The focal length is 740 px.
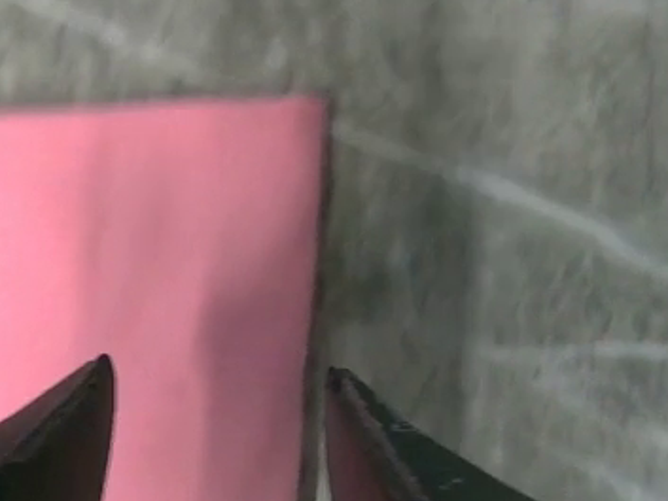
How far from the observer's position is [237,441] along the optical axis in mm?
189

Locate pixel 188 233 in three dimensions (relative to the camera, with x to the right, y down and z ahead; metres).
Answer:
(-0.039, -0.004, 0.193)

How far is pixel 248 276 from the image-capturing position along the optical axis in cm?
19.1

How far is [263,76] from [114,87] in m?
0.047

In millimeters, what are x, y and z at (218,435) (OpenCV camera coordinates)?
(-30, 48, 189)

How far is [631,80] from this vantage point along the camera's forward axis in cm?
18.4

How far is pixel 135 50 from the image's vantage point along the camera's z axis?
21.6 cm

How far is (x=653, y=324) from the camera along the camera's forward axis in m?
0.180

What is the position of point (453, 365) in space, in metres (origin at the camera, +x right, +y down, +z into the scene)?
(0.030, 0.029, 0.190)

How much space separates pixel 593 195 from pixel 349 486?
10.5 centimetres

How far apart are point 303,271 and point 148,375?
0.163 feet

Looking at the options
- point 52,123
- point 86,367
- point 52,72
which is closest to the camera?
point 86,367

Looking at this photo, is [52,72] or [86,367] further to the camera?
[52,72]

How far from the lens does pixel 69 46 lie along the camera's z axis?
0.728 feet

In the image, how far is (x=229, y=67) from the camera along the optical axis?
209mm

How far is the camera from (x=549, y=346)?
0.607 feet

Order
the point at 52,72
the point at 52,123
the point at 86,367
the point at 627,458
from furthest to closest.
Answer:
the point at 52,72, the point at 52,123, the point at 627,458, the point at 86,367

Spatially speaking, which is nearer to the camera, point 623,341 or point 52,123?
point 623,341

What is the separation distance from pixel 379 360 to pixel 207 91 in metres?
0.089

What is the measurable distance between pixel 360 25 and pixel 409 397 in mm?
98

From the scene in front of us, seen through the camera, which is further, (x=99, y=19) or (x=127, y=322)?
(x=99, y=19)

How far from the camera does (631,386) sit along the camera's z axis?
18.0 centimetres

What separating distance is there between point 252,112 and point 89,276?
0.063m
